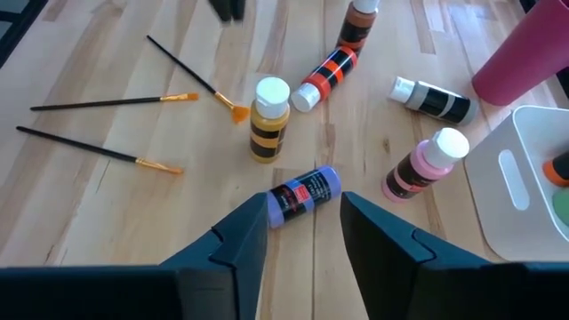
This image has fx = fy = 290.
1. Looking at the image, is the paintbrush at <240, 111> situated on the gripper's left or right? Answer in a sentence.
Compared with the jaws, the paintbrush at <240, 111> is off to the left.
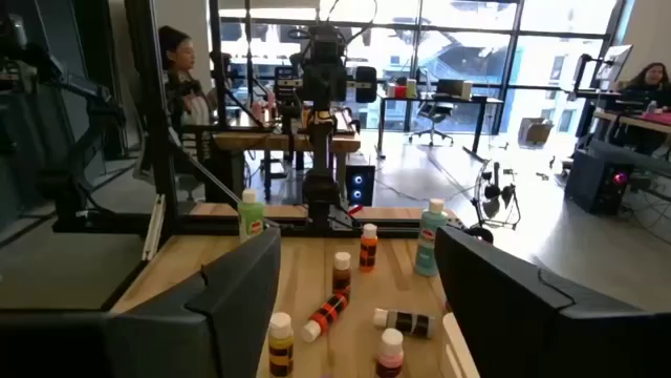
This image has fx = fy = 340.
2. Looking at the image, is the white cap at <280, 332> situated on the gripper's left or right? Answer in a sentence.
Compared with the jaws, the white cap at <280, 332> is off to the left.
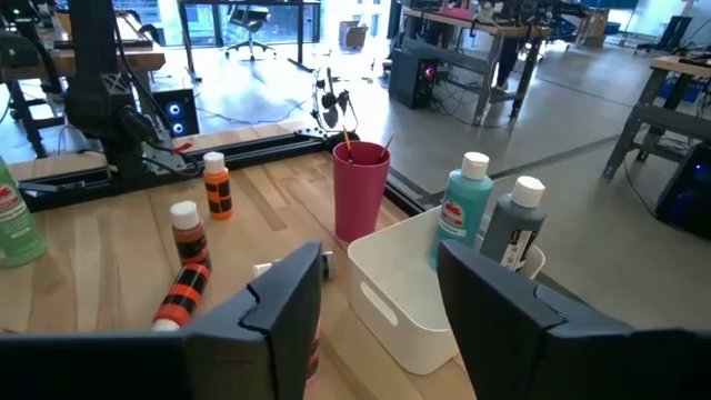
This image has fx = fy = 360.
3. Looking at the image, is the teal white-capped bottle at <470, 185> situated on the gripper's left or right? Answer in a sentence.
Compared with the jaws, the teal white-capped bottle at <470, 185> is off to the right.
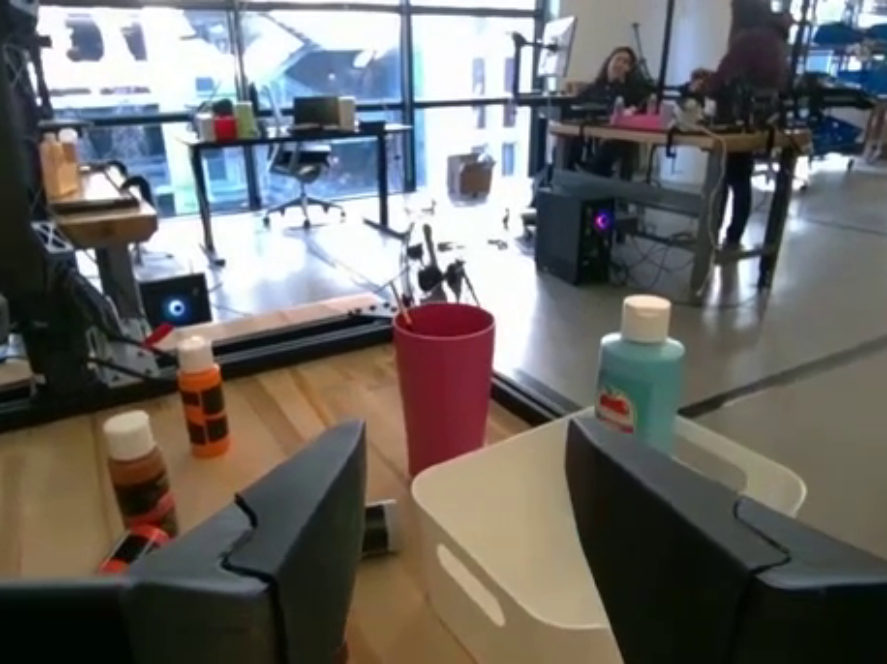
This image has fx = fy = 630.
4. Looking at the image, is the bottle at <642, 355> situated on the gripper's left or right? Answer in a sentence.
Compared with the jaws, the bottle at <642, 355> is off to the right.
